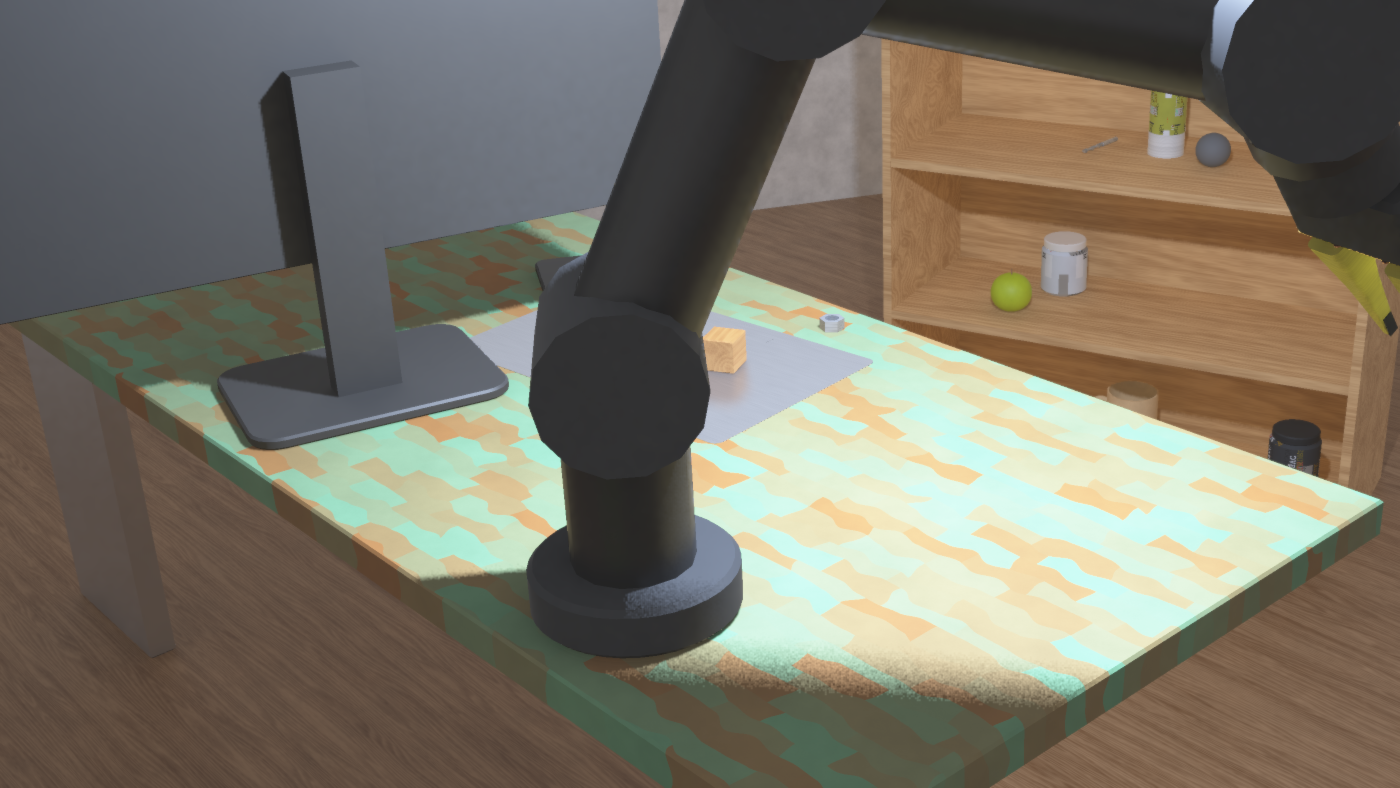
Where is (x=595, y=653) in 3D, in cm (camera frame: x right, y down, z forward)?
(-6.5, 16.1, 108.4)

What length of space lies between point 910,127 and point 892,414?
5.810 feet

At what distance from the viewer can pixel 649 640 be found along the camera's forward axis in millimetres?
1077

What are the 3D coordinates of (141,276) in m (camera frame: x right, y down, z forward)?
(-0.438, -0.092, 1.367)

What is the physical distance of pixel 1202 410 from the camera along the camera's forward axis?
323.8 centimetres

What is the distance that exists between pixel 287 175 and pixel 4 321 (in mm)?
242

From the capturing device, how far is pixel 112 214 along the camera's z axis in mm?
1340

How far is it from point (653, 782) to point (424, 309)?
1001 mm

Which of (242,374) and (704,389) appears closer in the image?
(704,389)

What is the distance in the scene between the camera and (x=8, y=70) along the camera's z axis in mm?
1271

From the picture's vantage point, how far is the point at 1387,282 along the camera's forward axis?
9.184 ft

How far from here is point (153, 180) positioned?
1.345 metres

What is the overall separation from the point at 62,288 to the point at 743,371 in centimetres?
54.8

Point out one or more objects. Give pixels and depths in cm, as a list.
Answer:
- monitor (304, 166): 136.6 cm

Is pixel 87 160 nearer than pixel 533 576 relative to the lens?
No

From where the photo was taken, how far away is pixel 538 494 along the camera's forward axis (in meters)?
1.293

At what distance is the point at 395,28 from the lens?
54.53 inches
